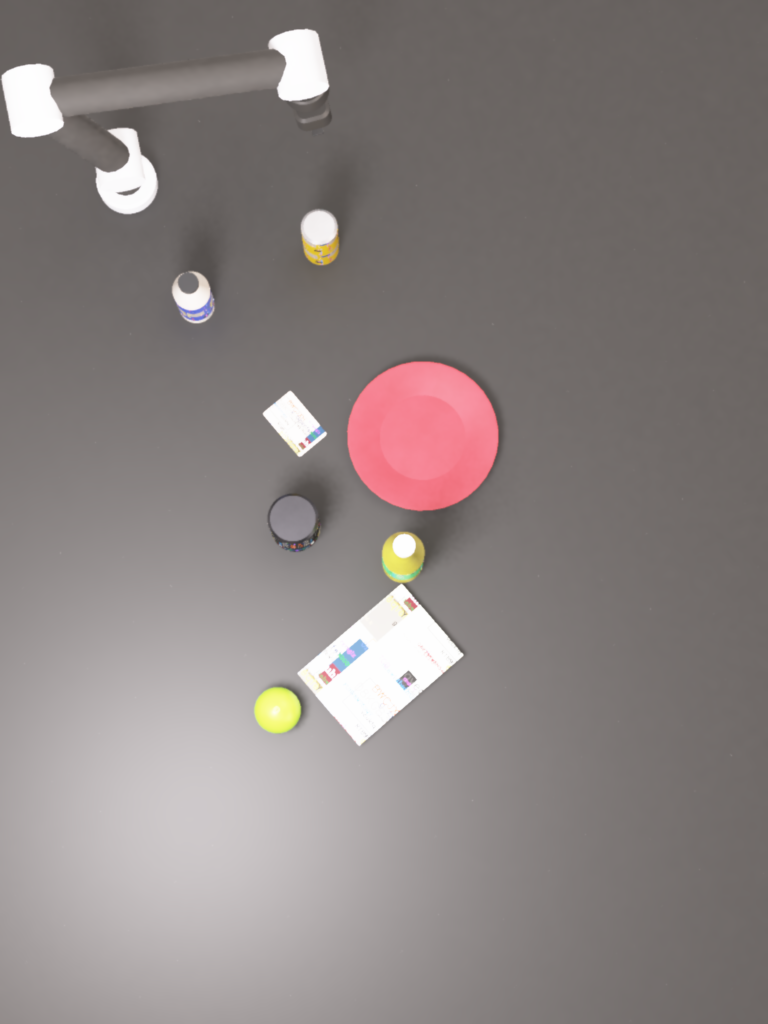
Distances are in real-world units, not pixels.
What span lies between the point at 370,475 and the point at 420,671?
0.300 m

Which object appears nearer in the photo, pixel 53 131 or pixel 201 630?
pixel 53 131

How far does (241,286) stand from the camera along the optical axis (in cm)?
336.3

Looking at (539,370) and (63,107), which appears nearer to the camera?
(63,107)

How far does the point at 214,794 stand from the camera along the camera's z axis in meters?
3.268

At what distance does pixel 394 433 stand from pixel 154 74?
68.6 centimetres

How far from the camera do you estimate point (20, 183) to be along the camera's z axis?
3382mm

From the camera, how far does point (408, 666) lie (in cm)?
327.9

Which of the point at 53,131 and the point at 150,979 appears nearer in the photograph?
the point at 53,131

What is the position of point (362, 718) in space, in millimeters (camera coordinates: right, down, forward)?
(-32, 303, 3269)

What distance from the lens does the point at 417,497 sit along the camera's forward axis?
10.856 ft

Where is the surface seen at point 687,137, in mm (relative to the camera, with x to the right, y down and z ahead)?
(462, -571, 3393)

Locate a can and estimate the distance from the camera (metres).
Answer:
[320,236], 3.235 metres

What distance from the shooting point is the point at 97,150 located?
310.8 centimetres

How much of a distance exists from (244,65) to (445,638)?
889mm

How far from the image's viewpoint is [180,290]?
3.226m

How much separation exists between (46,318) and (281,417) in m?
0.386

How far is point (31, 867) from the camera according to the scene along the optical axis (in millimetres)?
3254
